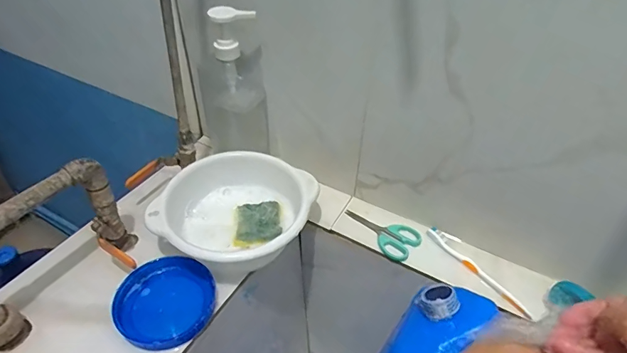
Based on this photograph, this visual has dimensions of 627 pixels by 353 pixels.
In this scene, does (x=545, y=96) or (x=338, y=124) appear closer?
(x=545, y=96)

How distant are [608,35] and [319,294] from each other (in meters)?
0.641

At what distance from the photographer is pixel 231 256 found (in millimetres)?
510

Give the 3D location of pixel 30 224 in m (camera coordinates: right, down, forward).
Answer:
(-0.994, 0.169, 1.454)

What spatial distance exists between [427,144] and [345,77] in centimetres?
14.6

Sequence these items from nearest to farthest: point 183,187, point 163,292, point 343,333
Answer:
point 163,292
point 183,187
point 343,333

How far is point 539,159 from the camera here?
479mm

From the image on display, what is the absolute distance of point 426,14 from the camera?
46.0 centimetres

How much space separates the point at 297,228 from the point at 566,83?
13.62 inches

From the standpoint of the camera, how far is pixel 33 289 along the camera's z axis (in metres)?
0.552

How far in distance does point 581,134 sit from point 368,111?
25.4cm

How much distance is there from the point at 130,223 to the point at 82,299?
12.4 centimetres

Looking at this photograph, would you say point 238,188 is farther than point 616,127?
Yes

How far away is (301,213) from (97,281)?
290mm

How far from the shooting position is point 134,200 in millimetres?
671

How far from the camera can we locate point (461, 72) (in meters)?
0.481

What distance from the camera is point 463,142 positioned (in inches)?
20.98

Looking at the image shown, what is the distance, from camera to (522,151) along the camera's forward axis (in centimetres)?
48.9

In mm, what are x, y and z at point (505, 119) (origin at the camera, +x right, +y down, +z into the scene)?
(223, -66, 480)

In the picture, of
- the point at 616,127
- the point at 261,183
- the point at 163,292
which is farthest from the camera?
the point at 261,183

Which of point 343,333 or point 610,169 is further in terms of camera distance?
point 343,333

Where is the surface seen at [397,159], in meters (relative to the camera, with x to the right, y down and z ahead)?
(0.123, -0.025, 0.608)

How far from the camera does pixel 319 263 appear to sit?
81.7 cm
